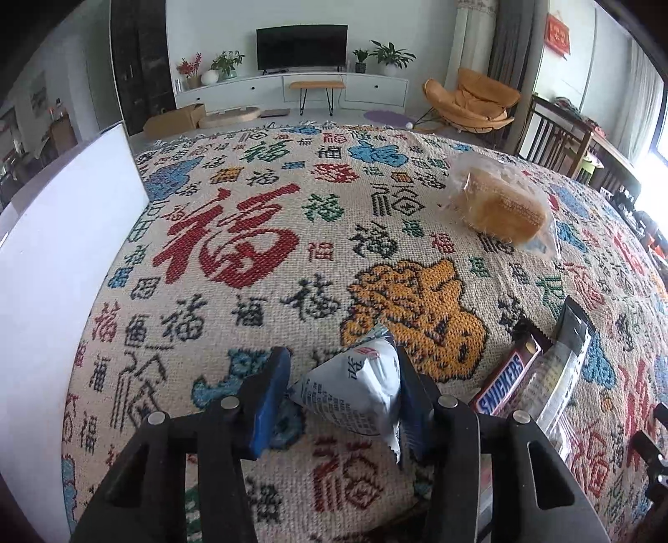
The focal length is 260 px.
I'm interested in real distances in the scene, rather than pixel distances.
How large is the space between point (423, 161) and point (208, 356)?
306 millimetres

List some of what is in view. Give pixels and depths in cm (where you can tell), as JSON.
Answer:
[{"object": "white triangular snack packet", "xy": [355, 388], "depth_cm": 8.0}, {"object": "long clear-and-black packet", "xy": [559, 367]}, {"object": "bagged bread loaf", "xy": [500, 204], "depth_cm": 16.7}, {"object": "patterned tablecloth", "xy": [234, 250], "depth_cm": 17.5}, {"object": "tall white board", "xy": [54, 271]}]

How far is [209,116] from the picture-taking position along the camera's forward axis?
6.216 feet

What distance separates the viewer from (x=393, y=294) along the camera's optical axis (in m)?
0.157

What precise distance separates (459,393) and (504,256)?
0.431 feet

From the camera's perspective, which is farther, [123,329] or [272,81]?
[272,81]

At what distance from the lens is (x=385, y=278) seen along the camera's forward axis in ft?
0.543

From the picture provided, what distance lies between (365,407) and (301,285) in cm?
9.4

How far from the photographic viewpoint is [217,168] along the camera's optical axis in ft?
0.840

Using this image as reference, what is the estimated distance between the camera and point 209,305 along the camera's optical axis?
0.476ft

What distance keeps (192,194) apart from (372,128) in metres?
0.283

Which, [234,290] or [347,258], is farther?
[347,258]

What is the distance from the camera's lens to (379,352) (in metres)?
0.082

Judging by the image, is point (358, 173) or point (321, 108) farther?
point (321, 108)

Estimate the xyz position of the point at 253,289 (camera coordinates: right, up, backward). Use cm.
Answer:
(-5.2, -0.1, -15.5)

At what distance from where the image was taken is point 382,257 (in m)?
0.177

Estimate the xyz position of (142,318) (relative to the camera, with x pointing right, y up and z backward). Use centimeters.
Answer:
(-13.0, -2.0, -13.5)

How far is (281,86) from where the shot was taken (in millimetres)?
1824
